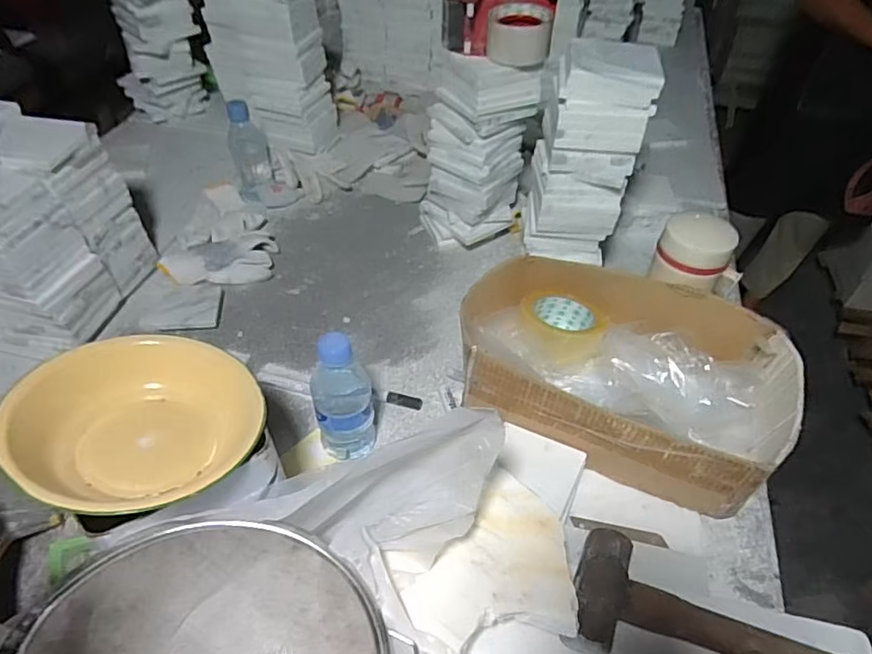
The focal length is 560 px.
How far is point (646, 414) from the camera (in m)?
0.615
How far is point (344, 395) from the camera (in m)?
0.577
